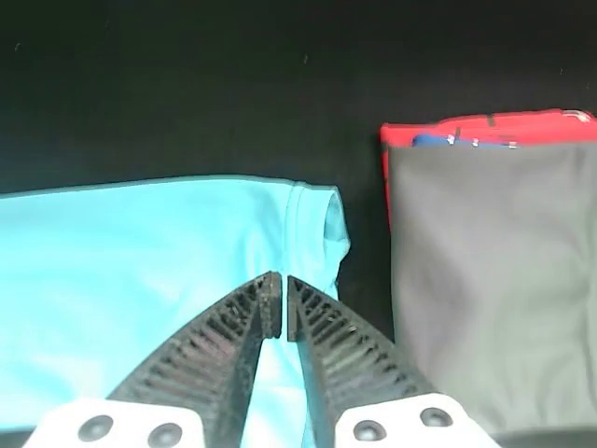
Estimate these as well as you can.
which is deeper pixel (272, 129) or pixel (230, 344) pixel (272, 129)
How far back from the lens is pixel (402, 126) (metres)? Number only. 0.305
Depth reading at pixel (208, 29) (metres)? Number only. 0.315
Camera-to-pixel (454, 115) range (metres)? Number only. 0.312
In this picture, how far from the camera is pixel (319, 103) (metres)? Number only. 0.310
If I'm looking through this camera, how far away is pixel (221, 37) (metres)? Number only. 0.314
How far are pixel (402, 126) and pixel (454, 115) from each other (metres)? Number only. 0.042
What's the as-the-crow-flies distance from pixel (319, 103) to pixel (221, 37) (metres)? Number only. 0.087
